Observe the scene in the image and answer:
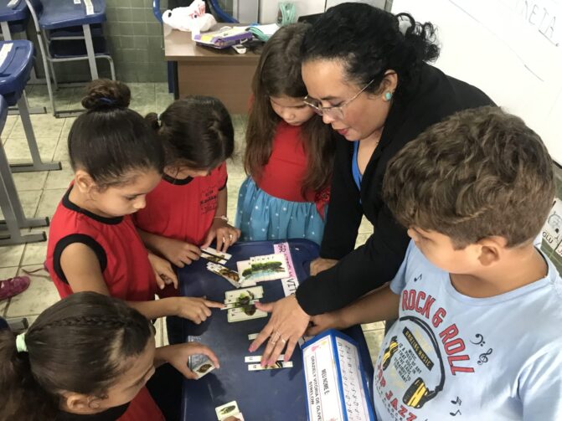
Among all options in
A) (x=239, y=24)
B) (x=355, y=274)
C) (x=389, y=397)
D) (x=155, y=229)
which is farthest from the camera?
(x=239, y=24)

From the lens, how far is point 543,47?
1.37m

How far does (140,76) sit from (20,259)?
269 cm

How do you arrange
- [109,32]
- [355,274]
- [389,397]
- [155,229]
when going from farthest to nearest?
[109,32], [155,229], [355,274], [389,397]

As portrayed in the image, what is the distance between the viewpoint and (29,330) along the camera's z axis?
90cm

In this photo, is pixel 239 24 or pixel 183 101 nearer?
pixel 183 101

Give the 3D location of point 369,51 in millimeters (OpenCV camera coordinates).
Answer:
(205, -367, 1031)

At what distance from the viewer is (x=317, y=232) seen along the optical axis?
1817 millimetres

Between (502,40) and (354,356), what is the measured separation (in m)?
1.20

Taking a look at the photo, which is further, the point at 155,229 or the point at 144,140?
the point at 155,229

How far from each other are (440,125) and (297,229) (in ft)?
3.44

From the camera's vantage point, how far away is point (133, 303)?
1278 mm

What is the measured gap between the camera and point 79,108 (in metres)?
4.23

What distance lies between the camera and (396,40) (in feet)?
3.46

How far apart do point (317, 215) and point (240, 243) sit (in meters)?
0.38

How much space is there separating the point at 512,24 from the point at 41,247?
277 cm

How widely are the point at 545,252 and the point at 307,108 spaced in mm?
902

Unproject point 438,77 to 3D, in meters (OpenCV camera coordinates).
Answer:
(0.40, -0.33, 1.12)

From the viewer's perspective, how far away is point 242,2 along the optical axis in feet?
12.3

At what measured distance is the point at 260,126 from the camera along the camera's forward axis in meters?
1.58

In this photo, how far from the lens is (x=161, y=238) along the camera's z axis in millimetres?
1535

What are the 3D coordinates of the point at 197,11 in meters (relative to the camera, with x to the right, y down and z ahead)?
(-0.62, -1.48, 3.33)

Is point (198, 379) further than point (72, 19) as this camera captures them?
No
